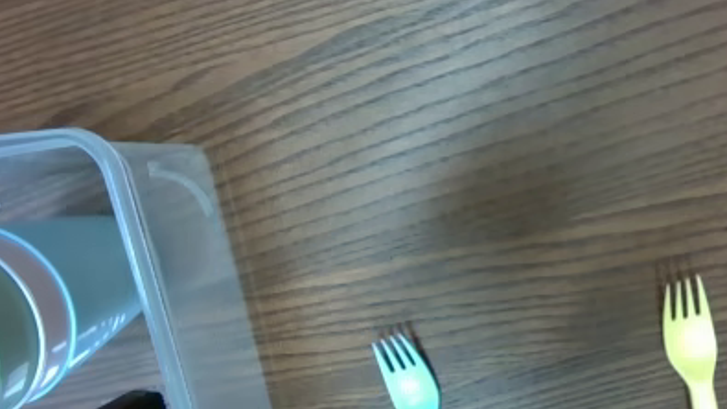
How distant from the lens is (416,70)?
29.7cm

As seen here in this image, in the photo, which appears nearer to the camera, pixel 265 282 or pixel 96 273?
pixel 96 273

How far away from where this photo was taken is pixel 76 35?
1.084 feet

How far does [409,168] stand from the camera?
0.305 meters

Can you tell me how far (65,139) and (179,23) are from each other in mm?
112

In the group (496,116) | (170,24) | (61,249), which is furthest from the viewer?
(170,24)

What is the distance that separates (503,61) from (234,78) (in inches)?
5.38

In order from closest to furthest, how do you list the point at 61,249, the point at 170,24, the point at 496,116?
the point at 61,249 < the point at 496,116 < the point at 170,24

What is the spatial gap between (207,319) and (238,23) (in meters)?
0.159

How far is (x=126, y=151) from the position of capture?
26.0 centimetres

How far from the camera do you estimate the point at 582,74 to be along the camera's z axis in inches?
11.04

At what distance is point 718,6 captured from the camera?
262 mm

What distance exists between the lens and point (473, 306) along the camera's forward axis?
0.309 m

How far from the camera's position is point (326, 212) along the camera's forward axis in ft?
1.041

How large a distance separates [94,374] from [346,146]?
19.6 cm

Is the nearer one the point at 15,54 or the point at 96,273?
the point at 96,273

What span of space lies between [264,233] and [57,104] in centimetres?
12.9

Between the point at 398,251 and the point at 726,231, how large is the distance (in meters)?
0.166

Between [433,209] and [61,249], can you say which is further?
[433,209]

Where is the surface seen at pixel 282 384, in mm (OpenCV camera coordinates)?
(-43, 99, 338)

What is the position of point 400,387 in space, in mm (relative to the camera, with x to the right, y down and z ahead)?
(20, 97, 317)

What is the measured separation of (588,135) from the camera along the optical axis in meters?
0.284

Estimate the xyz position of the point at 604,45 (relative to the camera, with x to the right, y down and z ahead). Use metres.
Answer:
(0.117, -0.077, 0.276)
